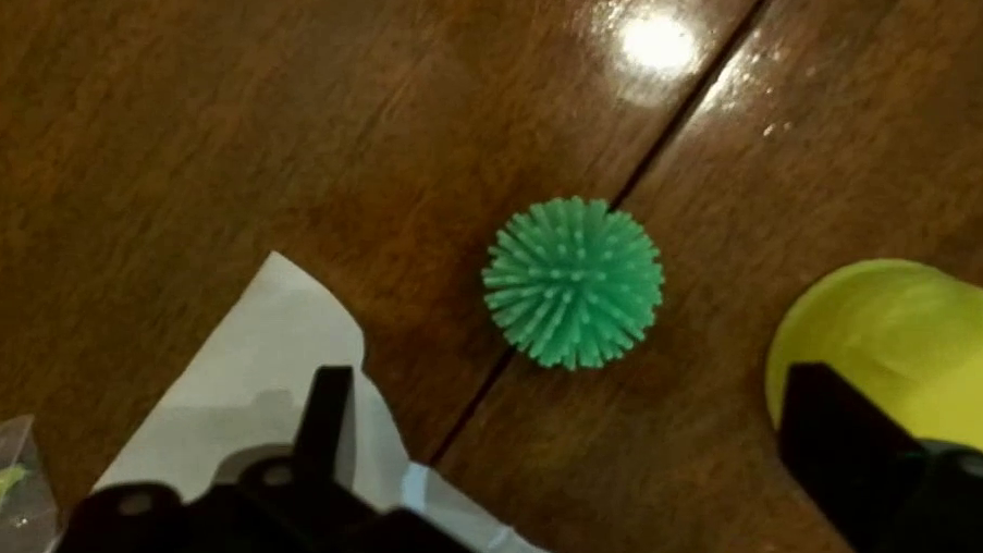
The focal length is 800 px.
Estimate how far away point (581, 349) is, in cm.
16.7
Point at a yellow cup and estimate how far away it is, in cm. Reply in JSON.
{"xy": [929, 324], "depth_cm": 16.7}
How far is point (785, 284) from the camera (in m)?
0.195
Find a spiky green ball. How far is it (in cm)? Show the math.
Pixel: (575, 283)
Edge pixels: (565, 198), (581, 369)
Span in pixels = sqrt((581 - 565)^2 + (369 - 198)^2) = 172 px
True span ≈ 3.6 cm
Distance = focal length * true span / span in pixels = 800 * 3.6 / 172 = 16.7 cm
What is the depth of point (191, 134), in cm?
19.0
